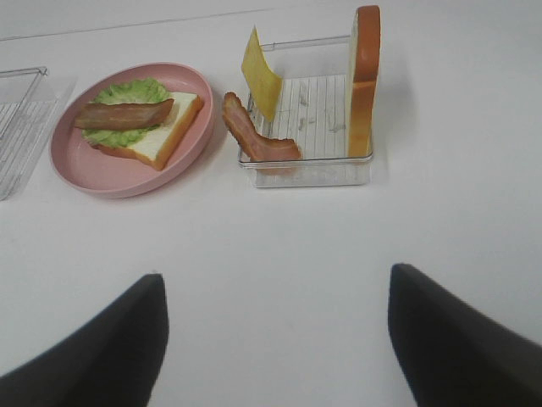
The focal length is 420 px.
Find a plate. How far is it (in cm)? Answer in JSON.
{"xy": [98, 174], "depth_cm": 50.1}
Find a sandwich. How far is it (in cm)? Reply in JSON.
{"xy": [138, 120], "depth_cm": 50.3}
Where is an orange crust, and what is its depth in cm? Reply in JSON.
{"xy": [178, 133], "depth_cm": 50.3}
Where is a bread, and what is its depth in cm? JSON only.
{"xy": [362, 74], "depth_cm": 36.3}
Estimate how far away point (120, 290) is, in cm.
41.4
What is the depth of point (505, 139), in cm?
43.1
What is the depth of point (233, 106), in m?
0.408
